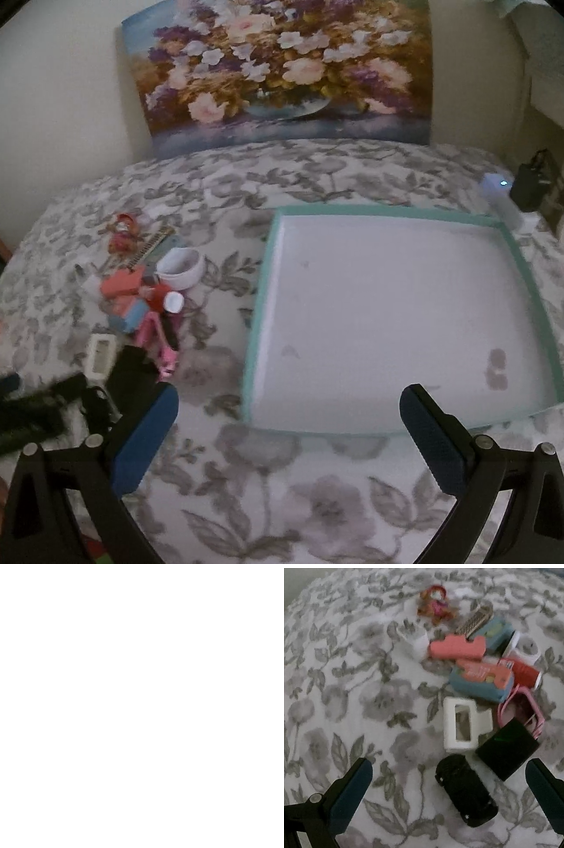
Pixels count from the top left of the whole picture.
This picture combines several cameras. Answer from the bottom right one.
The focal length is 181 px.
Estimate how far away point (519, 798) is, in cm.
16.6
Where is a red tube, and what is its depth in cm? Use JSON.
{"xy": [526, 672], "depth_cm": 19.4}
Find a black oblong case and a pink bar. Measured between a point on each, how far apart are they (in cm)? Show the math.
Black oblong case: pixel (467, 794), depth ≈ 15.1 cm
Pink bar: pixel (456, 647), depth ≈ 21.3 cm
Offset in the image plane ≈ 15.3 cm
Depth offset = 21.3 − 15.1 = 6.2 cm
Distance = √(offset in the image plane² + depth offset²) = √(15.3² + 6.2²) = 16.5 cm
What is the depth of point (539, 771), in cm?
8.4
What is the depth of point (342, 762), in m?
0.183
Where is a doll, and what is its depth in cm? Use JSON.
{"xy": [434, 604], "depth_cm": 24.5}
